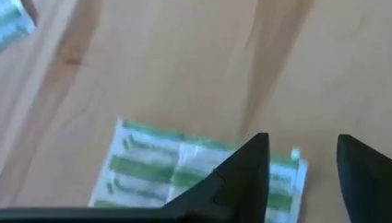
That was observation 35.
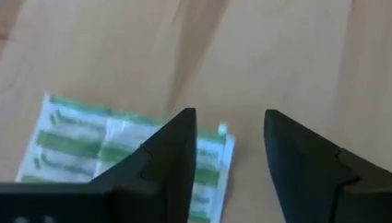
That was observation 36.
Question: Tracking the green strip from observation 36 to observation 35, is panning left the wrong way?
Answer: yes

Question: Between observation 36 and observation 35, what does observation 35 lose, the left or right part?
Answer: right

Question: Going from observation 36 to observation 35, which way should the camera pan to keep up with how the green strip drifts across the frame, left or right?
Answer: right

